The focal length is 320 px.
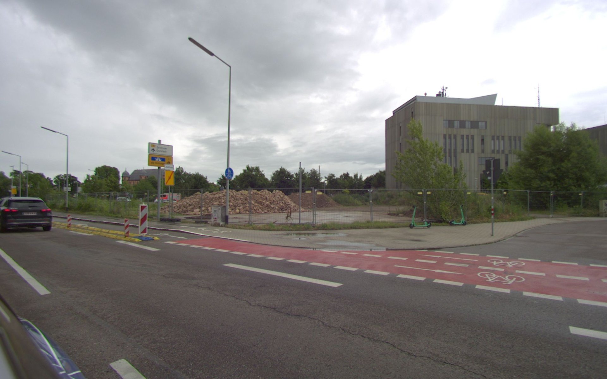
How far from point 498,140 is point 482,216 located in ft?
225

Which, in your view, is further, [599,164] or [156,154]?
[599,164]

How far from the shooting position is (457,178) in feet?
70.4

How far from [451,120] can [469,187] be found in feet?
203

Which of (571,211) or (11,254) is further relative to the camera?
(571,211)

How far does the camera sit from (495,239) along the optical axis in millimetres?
12092

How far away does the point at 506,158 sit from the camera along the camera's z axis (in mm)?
77315

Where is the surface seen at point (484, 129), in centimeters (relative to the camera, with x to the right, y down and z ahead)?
(4487, -1379, 7638)

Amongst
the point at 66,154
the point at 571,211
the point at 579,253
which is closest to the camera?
the point at 579,253

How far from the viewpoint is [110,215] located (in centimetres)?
2623

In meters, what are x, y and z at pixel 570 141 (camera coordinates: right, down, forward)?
(25.87, -4.31, 30.04)

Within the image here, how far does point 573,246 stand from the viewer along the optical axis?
1010 cm

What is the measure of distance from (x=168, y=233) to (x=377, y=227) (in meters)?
10.1

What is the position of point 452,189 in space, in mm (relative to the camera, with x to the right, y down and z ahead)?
(10333, 90, 21229)

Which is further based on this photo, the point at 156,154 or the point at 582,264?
the point at 156,154

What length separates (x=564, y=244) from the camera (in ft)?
34.2

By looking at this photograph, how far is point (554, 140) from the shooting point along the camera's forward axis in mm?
30499

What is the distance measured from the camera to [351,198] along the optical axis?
53.3 metres

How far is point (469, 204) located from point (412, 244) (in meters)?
12.4

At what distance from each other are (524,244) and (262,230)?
10333mm

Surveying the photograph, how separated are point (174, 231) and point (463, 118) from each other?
78221mm

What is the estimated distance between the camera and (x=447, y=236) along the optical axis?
12884 millimetres

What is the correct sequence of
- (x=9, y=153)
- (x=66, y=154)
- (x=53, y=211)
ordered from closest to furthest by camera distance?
(x=53, y=211) → (x=66, y=154) → (x=9, y=153)
